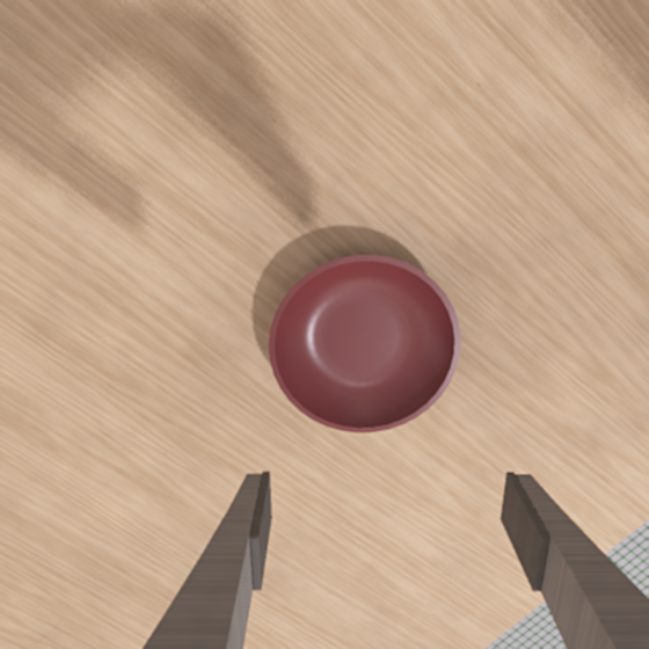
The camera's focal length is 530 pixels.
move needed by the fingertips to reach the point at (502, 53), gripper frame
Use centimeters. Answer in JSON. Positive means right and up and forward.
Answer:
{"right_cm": 6.0, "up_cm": 13.9, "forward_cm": 13.1}
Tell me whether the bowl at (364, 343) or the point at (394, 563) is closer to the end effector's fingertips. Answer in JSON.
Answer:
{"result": "bowl"}
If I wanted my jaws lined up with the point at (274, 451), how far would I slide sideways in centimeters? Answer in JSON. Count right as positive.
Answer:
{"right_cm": -5.0}
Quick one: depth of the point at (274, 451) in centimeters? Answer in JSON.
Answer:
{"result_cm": 31.0}
